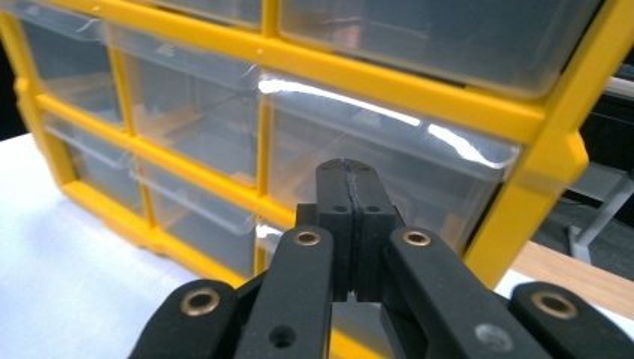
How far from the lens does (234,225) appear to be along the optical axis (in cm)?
21.8

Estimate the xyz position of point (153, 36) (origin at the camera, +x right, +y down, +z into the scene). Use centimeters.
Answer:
(-9.2, -8.1, 18.2)

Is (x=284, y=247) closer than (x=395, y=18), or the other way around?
(x=284, y=247)

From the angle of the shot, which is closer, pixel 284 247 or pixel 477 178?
pixel 284 247

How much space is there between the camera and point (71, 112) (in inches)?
10.59

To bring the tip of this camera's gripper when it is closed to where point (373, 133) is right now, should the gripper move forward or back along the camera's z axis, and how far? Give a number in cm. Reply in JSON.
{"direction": "forward", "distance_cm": 3.0}

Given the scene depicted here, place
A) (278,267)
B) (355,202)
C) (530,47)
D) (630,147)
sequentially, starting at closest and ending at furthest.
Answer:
(278,267) → (355,202) → (530,47) → (630,147)

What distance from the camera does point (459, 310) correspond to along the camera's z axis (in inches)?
2.12

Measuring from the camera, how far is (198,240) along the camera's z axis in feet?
0.899

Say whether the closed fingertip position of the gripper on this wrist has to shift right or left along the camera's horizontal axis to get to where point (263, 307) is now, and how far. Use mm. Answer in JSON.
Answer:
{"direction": "left", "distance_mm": 18}

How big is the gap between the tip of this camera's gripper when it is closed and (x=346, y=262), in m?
0.031

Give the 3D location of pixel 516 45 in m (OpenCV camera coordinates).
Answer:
(0.070, -0.047, 0.113)

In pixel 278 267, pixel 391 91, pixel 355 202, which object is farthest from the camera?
pixel 391 91

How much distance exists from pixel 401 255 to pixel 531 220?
0.290 ft

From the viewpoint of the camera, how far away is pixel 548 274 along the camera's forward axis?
36.1cm

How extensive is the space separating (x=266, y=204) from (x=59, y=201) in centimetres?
28.5

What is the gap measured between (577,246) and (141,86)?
5.881ft

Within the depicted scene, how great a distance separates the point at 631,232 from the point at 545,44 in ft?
6.783

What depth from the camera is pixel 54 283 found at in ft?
0.884

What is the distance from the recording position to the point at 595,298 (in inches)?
13.53

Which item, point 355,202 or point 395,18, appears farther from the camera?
point 395,18

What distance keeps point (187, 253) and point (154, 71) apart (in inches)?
6.05

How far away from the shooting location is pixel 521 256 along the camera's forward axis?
1.252ft

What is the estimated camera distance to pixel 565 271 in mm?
375

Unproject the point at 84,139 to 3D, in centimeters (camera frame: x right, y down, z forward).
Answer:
(-19.8, -3.4, 27.6)

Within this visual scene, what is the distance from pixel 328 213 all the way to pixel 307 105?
8.1 cm

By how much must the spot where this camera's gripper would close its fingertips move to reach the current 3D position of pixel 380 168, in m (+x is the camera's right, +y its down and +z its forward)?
(0.021, -0.012, 0.041)
